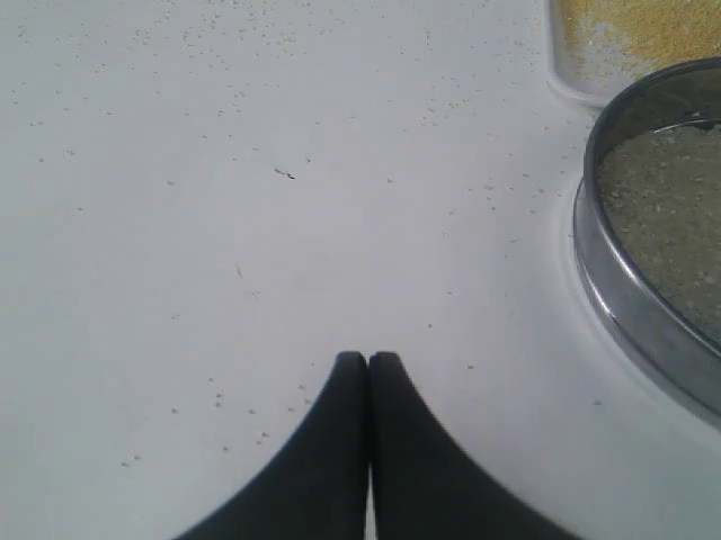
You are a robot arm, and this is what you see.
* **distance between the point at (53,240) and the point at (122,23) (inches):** 8
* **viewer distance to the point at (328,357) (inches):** 10
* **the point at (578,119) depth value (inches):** 13
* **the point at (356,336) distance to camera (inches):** 10
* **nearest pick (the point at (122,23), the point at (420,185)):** point at (420,185)
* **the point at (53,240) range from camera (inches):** 11
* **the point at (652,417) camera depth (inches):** 9
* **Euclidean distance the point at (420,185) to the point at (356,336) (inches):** 4
